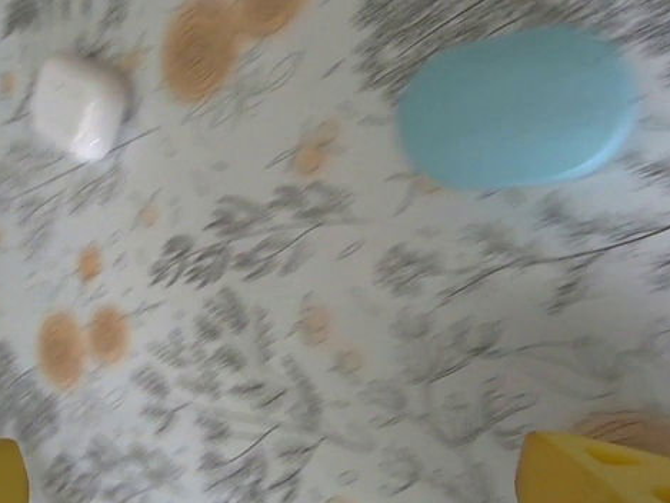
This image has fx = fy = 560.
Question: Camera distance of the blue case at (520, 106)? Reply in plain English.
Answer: I'd say 14.2 cm.

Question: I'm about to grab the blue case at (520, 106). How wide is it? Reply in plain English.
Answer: 4.1 cm

